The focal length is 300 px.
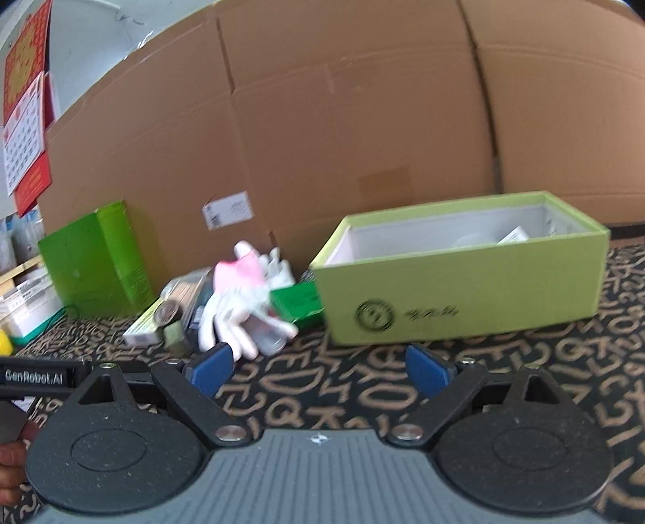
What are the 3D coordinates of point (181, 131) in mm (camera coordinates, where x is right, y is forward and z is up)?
(-215, 399, 224)

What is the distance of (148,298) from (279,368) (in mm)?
383

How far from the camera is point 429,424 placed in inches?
2.31

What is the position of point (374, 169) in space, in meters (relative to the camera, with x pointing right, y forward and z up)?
(0.075, 0.383, 0.140)

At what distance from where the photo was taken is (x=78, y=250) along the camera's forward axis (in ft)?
1.463

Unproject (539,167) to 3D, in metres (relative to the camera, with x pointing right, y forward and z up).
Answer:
(0.317, 0.324, 0.152)

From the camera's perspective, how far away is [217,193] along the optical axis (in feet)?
1.419

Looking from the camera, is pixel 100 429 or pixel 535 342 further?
pixel 535 342

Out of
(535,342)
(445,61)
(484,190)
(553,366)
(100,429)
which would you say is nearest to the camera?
(100,429)

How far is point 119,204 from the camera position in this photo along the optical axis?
18.13 inches

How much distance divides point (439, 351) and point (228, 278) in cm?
27.6

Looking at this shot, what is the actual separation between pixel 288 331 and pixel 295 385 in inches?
2.38

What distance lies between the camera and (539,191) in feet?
1.110

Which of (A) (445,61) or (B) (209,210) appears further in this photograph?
(B) (209,210)

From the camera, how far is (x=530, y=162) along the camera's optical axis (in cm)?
32.6

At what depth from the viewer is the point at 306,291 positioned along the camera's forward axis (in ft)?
1.196

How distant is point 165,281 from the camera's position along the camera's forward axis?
1.720ft

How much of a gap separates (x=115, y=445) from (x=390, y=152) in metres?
0.405

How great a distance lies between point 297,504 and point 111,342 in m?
0.504

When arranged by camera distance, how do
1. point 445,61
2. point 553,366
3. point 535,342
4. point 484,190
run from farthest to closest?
1. point 484,190
2. point 445,61
3. point 535,342
4. point 553,366

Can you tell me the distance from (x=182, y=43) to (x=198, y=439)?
0.525m

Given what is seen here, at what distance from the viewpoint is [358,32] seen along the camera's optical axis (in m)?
0.303
